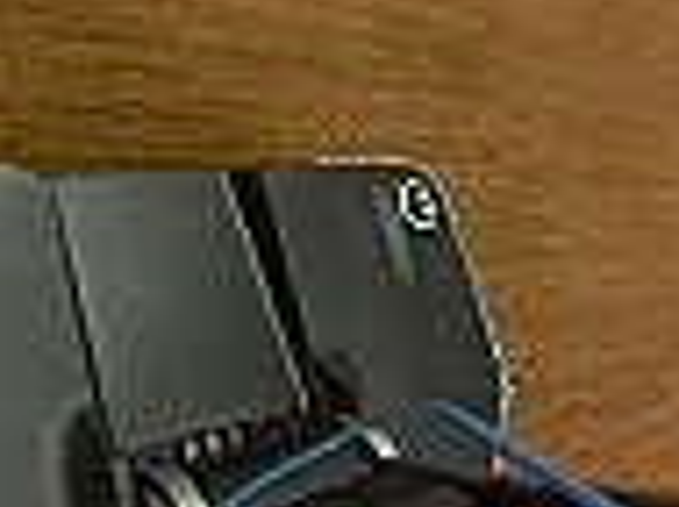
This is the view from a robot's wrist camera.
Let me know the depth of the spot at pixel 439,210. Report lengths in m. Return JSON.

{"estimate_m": 0.708}

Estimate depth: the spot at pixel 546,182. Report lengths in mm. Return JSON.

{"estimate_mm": 1150}

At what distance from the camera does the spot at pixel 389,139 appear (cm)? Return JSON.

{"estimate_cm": 99.8}

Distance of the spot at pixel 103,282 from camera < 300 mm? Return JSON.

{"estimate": false}

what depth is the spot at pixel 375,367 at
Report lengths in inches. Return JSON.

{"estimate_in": 23.4}

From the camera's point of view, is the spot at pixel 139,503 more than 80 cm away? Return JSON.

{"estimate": false}

